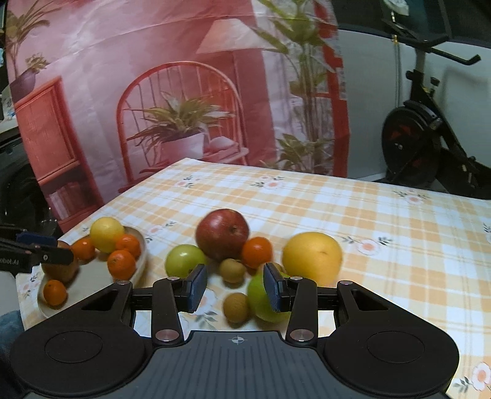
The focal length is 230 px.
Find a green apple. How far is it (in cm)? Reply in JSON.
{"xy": [184, 261], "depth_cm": 22.9}
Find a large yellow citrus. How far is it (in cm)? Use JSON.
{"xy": [311, 259], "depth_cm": 19.0}
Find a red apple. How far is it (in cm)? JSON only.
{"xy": [222, 235], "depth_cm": 24.7}
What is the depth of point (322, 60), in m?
0.70
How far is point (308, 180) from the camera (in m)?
0.42
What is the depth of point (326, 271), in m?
0.19
